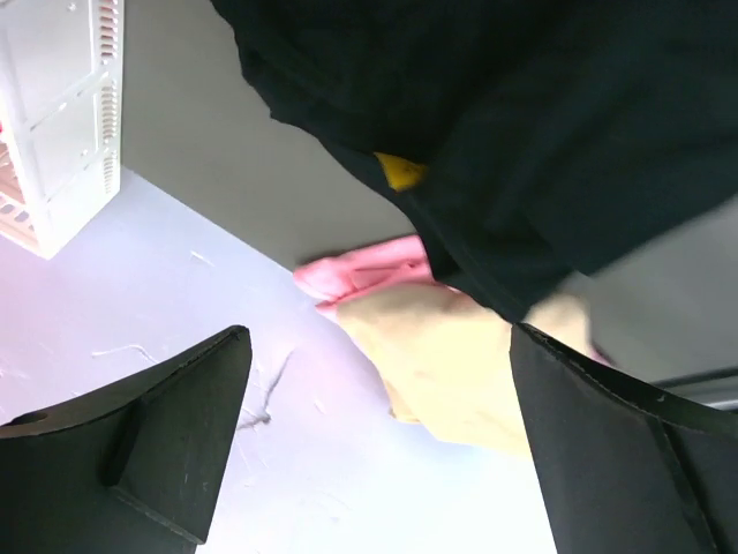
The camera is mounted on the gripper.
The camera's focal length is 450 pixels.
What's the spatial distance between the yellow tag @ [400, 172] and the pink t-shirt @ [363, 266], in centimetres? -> Roughly 12.6 centimetres in a straight line.
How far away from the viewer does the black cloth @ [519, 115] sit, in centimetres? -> Around 18.5 centimetres.
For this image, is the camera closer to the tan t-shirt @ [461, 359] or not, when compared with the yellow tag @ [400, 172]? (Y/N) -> N
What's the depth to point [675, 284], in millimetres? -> Roughly 264 millimetres from the viewpoint.
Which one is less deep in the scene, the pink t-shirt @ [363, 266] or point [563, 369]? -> Point [563, 369], I think.
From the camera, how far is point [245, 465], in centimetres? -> It's 41.2 centimetres away.
